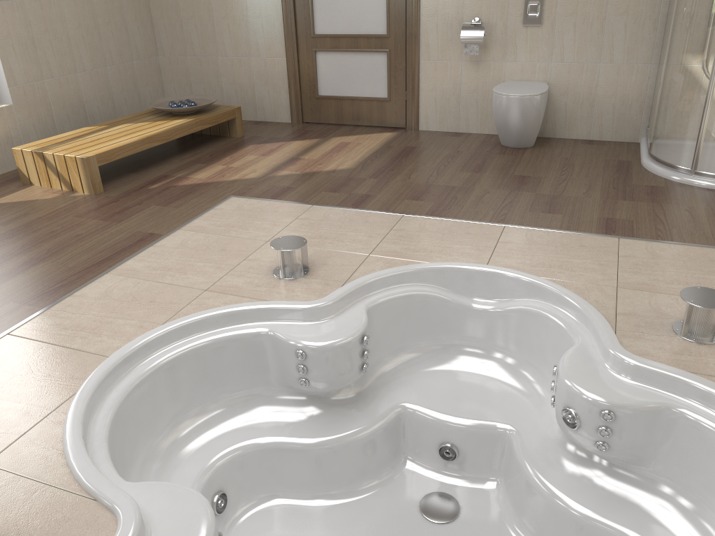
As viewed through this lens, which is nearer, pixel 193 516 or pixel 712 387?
pixel 193 516

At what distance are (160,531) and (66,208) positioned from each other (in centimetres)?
240

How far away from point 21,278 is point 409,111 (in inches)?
116

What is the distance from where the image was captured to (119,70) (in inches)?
190

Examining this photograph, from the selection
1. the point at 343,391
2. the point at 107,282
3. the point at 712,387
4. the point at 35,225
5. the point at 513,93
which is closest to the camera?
the point at 712,387

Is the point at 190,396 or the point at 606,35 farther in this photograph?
the point at 606,35

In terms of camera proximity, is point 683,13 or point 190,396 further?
point 683,13

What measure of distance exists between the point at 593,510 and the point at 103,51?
14.7ft

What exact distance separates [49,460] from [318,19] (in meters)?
3.85

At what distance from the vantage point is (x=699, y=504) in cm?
180

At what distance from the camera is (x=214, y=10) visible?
15.9ft

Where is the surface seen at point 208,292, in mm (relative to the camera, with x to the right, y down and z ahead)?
(-581, 97, 2415)

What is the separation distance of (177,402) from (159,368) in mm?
171

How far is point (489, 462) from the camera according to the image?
2.30m

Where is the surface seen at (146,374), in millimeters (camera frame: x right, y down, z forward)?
(-696, 351, 2040)

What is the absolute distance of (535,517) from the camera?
6.69 ft

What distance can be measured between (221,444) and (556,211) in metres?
1.93

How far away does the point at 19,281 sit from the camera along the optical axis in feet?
8.40

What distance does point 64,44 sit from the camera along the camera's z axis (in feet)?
14.1

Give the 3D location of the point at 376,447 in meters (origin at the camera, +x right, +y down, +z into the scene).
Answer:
(0.07, 0.67, 2.30)

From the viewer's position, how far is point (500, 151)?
4.05m

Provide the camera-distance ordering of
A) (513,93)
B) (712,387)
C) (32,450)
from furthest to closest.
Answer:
(513,93), (712,387), (32,450)

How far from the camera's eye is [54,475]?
5.11ft
